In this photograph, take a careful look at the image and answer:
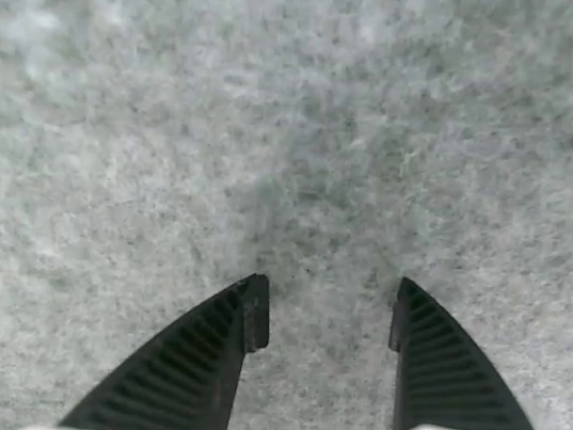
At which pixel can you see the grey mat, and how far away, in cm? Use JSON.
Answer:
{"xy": [269, 116], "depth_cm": 10.4}

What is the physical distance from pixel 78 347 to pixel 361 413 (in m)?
0.08

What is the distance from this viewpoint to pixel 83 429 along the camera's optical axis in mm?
79

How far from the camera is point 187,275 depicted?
12.3 centimetres

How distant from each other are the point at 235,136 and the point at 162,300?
1.96 inches

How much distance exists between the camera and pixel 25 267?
0.12 meters

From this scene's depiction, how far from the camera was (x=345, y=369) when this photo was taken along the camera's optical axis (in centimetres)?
13.4

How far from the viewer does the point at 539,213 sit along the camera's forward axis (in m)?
0.11

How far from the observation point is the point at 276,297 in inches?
4.90

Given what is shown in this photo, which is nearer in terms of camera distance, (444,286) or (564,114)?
(564,114)

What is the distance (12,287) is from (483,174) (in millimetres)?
121

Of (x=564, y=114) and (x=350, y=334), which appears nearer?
(x=564, y=114)

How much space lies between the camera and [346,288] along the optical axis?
122 mm

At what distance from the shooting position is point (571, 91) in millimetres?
97

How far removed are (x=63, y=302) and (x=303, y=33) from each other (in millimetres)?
92

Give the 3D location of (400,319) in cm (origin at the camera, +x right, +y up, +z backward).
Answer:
(2.7, -2.5, -11.5)

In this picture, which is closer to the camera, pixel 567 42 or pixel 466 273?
pixel 567 42

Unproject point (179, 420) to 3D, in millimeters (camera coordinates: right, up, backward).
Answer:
(-19, -36, -85)
